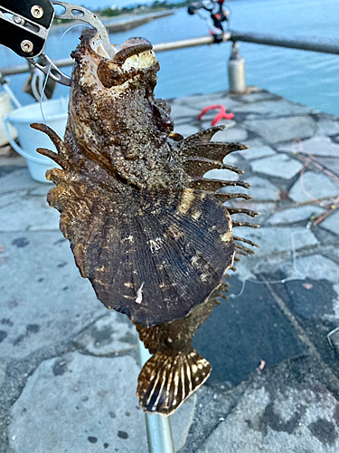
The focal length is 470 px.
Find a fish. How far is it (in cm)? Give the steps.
Position in the image: (145, 211)
Opposite edges: (94, 29), (189, 393)
Apparent size = sqrt((189 - 94)**2 + (393 - 29)**2) = 376 px
Actual size ~ 21.0 cm
Depth = focal length * actual size / apparent size = 470 * 21.0 / 376 = 26.2 cm
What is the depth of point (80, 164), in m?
0.270
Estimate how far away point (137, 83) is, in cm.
26.1
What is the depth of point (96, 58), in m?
0.252
